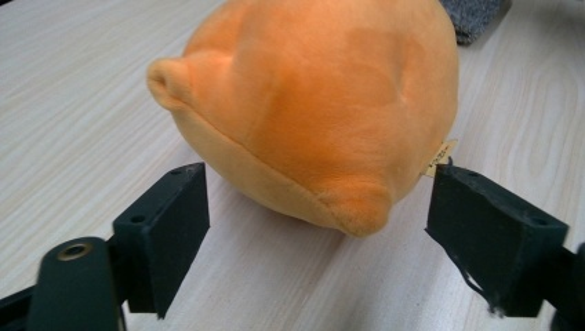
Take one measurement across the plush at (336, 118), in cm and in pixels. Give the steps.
Real size ≈ 12.0 cm
Endpoints: (174, 118), (453, 118)
Size in pixels = 453 - 174 = 279 px
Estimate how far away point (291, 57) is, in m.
0.103
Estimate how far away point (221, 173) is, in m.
0.124
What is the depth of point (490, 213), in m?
0.073
